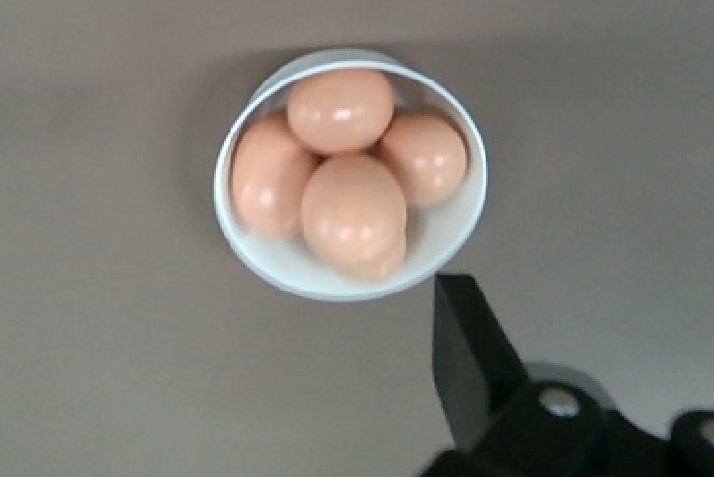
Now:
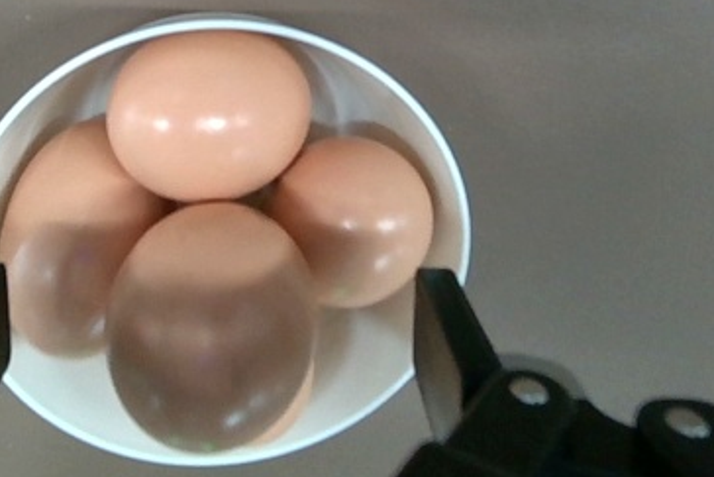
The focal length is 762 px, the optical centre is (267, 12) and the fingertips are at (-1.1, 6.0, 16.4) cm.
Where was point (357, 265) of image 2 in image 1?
[426, 183]
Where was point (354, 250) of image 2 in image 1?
[423, 174]
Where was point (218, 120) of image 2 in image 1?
[346, 113]
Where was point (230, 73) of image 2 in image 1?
[350, 89]
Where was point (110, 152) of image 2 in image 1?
[290, 131]
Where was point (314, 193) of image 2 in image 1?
[400, 146]
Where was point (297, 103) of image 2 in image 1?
[386, 100]
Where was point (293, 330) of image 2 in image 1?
[394, 214]
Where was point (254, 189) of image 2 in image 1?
[367, 146]
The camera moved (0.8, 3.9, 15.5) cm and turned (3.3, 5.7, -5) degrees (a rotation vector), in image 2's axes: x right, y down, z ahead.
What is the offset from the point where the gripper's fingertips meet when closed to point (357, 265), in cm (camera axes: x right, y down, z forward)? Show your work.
In image 1: (426, 183)
Lens distortion: small
With the camera's turn undone = (426, 183) rotated by (-3.3, -5.7, 5) degrees = (333, 237)
Disparity in y = 237 - 265 = -28 px
Pixels from centre = 237 - 12 = 225 px
Depth = (focal length · move down - pixels from centre · move ahead) / disparity = (762 · 3.9 - 225 · 15.5) / (-28) = (2971.8 - 3487.5) / (-28) = -515.7 / (-28) = 18.4 cm
Right of the camera = (x - centre x) · depth / focal length = (357 - 267) · 18.4 / 762 = 2.2 cm
Down from the camera = (y - centre y) · depth / focal length = (265 - 12) · 18.4 / 762 = 6.1 cm
From the fingertips = (right, down, depth) - fingertips = (2.2, 6.1, 18.4) - (-1.1, 6.0, 16.4) = (3.3, 0.1, 2.0) cm
Is that point where the fingertips would close? no
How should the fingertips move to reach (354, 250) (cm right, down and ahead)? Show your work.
In image 1: (423, 174)
Lens distortion: small, but there's too little parallax to triangulate reliably
Estimated depth ≈ 17.7 cm
Right of the camera = (x - centre x) · depth / focal length = (354 - 267) · 17.7 / 762 = 2.0 cm
Down from the camera = (y - centre y) · depth / focal length = (250 - 12) · 17.7 / 762 = 5.5 cm
From the fingertips = (right, down, depth) - fingertips = (2.0, 5.5, 17.7) - (-1.1, 6.0, 16.4) = (3.1, -0.5, 1.3) cm
Is that point where the fingertips would close? maybe
